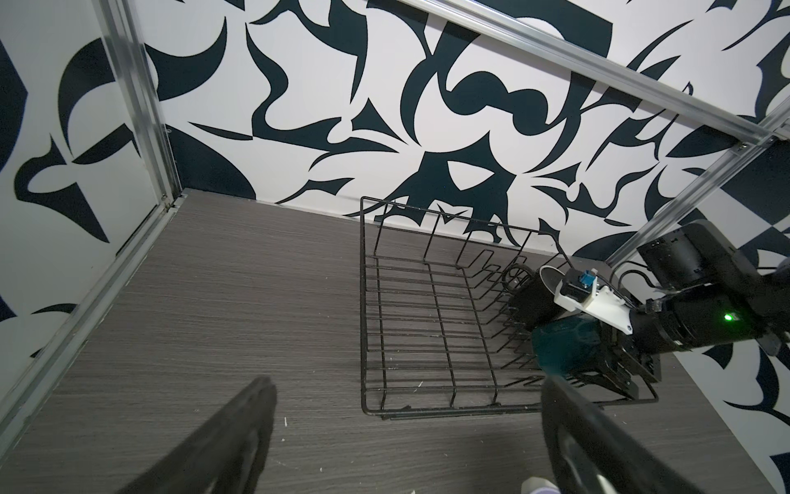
(1) whats the distance gripper tips -> the dish rack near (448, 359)
Answer in a sentence.
Solution: It's 0.395 m.
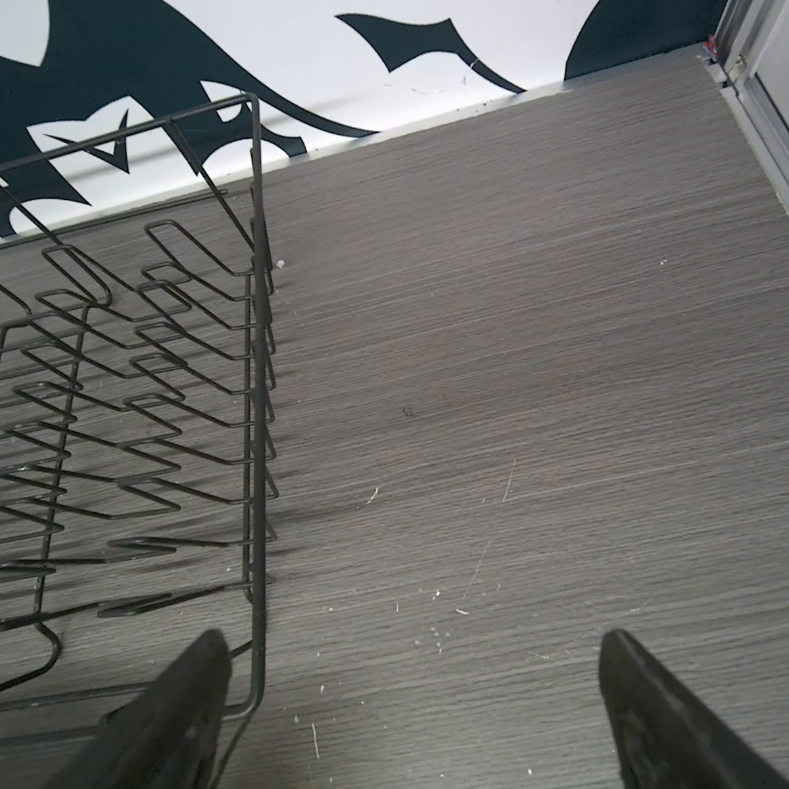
(2) whats the distance gripper tips -> the dish rack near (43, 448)
Answer in a sentence.
Solution: It's 0.408 m.
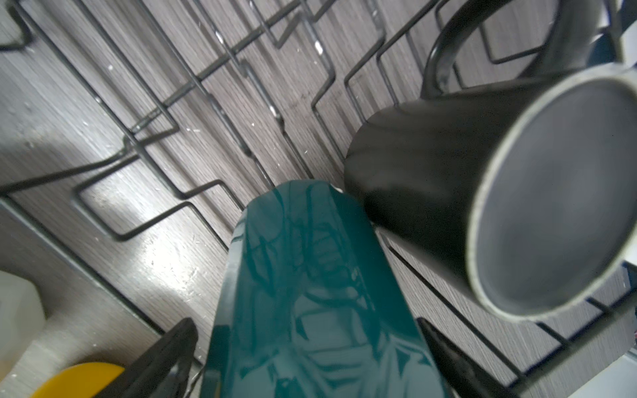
(3) whats the distance gripper tips -> the black mug
Answer in a sentence.
Solution: It's 0.084 m.
